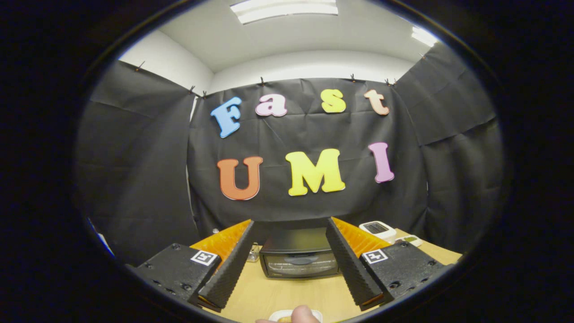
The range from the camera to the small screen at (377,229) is 493 millimeters.
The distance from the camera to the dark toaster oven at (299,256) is 373 millimeters.
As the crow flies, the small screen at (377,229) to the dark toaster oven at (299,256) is 382 millimeters.
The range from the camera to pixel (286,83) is 1027 millimeters.
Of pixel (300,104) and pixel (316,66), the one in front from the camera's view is pixel (300,104).
